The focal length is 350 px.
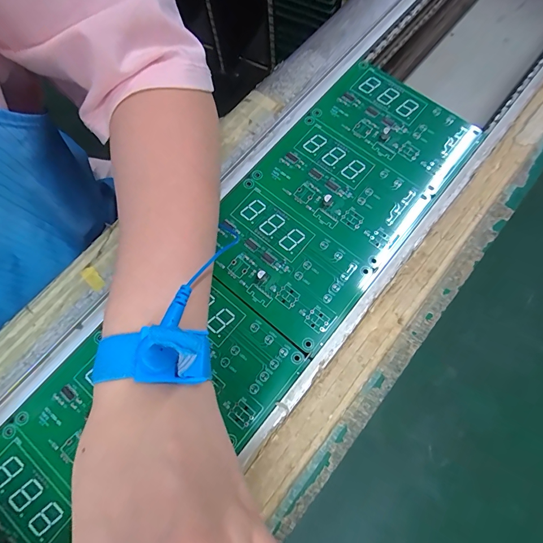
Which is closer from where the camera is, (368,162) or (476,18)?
(368,162)

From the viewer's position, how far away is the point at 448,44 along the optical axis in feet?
1.620

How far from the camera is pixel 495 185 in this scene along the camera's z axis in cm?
25.3

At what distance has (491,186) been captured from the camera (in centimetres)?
25.4

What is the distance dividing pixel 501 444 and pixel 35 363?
30.0cm

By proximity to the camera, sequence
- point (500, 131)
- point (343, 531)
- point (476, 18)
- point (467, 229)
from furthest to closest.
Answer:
1. point (476, 18)
2. point (500, 131)
3. point (467, 229)
4. point (343, 531)

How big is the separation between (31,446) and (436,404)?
258 mm

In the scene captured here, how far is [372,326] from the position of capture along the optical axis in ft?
0.755

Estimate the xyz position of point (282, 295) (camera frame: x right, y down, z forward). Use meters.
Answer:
(0.008, 0.017, 0.250)

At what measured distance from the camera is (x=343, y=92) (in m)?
0.299

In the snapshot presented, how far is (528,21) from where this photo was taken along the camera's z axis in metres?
0.436

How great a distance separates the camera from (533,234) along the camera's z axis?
238 millimetres

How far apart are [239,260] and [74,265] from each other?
0.383 feet

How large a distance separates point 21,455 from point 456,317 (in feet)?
0.968

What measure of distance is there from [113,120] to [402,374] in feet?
0.789

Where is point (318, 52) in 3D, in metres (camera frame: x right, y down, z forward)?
(0.041, -0.192, 0.298)

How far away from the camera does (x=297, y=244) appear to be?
260 mm

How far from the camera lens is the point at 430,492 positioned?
206 millimetres

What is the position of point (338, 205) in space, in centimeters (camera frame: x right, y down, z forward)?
(5.2, -5.2, 26.7)

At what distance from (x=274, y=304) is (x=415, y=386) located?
4.13 inches

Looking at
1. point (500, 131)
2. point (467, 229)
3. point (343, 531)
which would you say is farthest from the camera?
point (500, 131)

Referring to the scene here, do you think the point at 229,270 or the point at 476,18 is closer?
the point at 229,270

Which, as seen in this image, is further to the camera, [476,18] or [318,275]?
[476,18]
